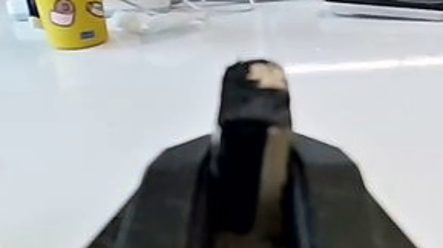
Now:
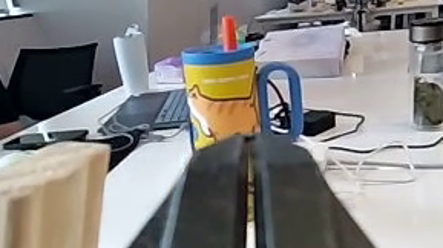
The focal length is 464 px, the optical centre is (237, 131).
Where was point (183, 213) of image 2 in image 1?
on the gripper
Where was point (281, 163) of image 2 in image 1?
on the gripper
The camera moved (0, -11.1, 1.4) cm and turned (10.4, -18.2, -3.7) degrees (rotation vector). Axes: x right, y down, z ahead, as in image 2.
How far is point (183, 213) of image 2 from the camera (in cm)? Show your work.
Same point in image 1: it moves with the camera, so can't triangulate
Estimated depth: about 6.9 cm
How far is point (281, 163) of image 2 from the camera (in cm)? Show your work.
Same point in image 1: it moves with the camera, so can't triangulate
Estimated depth: about 8.1 cm
